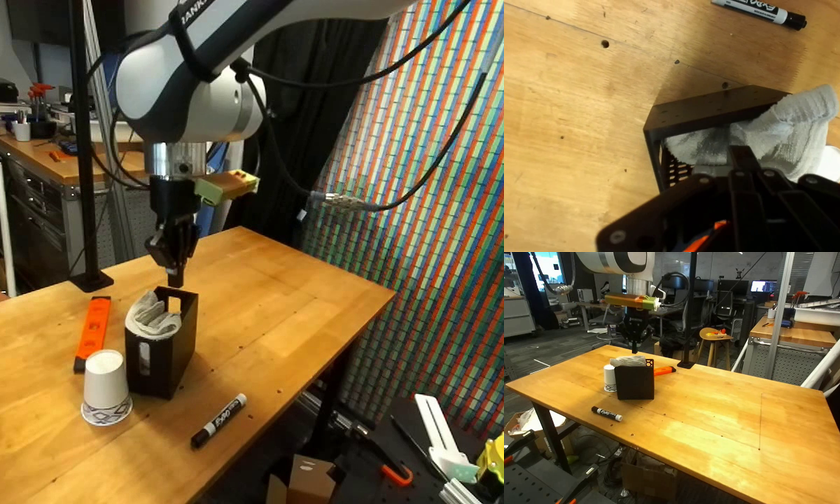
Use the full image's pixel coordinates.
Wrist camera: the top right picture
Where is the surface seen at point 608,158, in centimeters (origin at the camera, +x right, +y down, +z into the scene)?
(-8.6, 4.4, 35.8)

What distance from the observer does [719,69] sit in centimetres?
33.0

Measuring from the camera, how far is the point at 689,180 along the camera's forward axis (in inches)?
4.72

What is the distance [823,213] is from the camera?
0.285 ft

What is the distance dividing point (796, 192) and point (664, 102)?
0.254 m

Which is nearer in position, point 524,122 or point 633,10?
point 633,10

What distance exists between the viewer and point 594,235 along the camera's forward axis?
385mm

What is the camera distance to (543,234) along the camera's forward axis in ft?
1.259

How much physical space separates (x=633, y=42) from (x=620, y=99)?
0.074 meters

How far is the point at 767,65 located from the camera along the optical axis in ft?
1.079

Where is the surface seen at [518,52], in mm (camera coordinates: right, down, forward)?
(-184, -88, 326)

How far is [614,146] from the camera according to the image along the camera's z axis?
13.92 inches

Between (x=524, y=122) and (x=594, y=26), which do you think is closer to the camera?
(x=594, y=26)

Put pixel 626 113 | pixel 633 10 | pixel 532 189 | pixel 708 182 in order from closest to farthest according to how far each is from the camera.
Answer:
pixel 708 182, pixel 633 10, pixel 626 113, pixel 532 189

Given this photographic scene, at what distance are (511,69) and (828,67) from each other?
404 millimetres

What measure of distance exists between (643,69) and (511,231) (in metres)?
0.294

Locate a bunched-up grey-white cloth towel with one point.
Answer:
(769, 136)

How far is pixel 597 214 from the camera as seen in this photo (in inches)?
14.86
